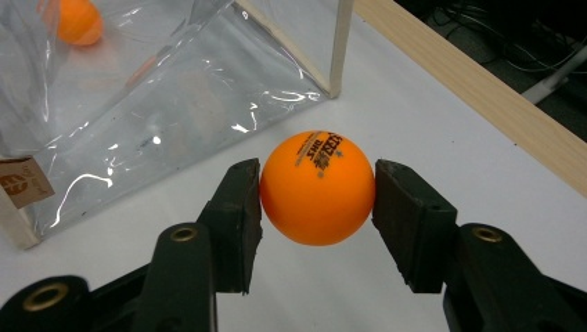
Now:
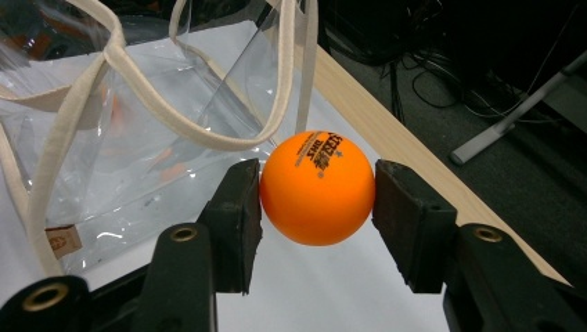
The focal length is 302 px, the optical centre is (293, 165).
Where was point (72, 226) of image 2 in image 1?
[30, 158]
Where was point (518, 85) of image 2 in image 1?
[570, 33]
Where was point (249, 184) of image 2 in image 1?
on the gripper
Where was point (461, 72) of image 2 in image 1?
[503, 23]
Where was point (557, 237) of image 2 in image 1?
out of view
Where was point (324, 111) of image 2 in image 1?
[364, 33]
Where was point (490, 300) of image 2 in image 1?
on the gripper
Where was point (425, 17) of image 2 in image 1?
out of view
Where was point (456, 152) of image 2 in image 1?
hidden
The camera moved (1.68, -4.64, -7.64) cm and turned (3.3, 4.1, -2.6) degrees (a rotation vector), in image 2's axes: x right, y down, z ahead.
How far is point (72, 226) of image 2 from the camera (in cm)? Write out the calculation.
Same point in image 1: (30, 158)
Lens distortion: small
Without the rotation = (30, 158) rotated by (-3.3, -4.1, 2.6) degrees = (-10, 162)
Shift in x = -10 - 72 = -82 px
Pixels from centre = -10 - 293 = -303 px
Depth = (focal length * move right - pixels from centre * move ahead) / shift = (302 * 1.68 - (-303) * (-7.64)) / (-82) = (507.36 - 2314.92) / (-82) = -1807.56 / (-82) = 22.0 cm
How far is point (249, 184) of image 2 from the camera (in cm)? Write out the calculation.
Same point in image 1: it moves with the camera, so can't triangulate
Depth: about 8.4 cm
